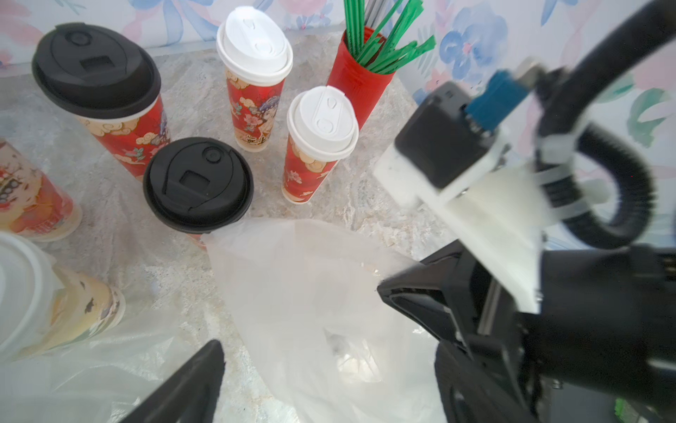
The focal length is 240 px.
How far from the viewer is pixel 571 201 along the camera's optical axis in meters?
0.091

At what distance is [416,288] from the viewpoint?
0.152 meters

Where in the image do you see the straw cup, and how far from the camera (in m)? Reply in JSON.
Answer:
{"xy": [360, 85], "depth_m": 0.399}

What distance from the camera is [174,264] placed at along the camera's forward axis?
1.084 feet

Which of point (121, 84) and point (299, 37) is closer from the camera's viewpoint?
point (121, 84)

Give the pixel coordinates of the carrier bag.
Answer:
[310,293]

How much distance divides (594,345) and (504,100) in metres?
0.094

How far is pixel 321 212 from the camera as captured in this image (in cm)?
42.7

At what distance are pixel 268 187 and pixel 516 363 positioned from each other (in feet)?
1.243

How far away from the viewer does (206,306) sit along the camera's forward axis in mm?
327

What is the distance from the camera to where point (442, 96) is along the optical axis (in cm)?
9.6

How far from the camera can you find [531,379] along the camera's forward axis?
0.336 feet

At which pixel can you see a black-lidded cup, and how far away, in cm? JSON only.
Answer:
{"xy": [197, 183], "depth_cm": 20.2}

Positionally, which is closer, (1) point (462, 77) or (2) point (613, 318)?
(2) point (613, 318)

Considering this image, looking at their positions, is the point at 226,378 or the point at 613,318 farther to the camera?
the point at 226,378

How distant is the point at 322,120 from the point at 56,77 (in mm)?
225

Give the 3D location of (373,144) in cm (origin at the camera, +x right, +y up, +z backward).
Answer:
(8.7, 14.4, -51.6)

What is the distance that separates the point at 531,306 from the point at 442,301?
4.5 centimetres

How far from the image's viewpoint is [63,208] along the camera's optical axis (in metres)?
0.276

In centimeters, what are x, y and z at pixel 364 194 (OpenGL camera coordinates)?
(6.3, 3.9, -46.9)
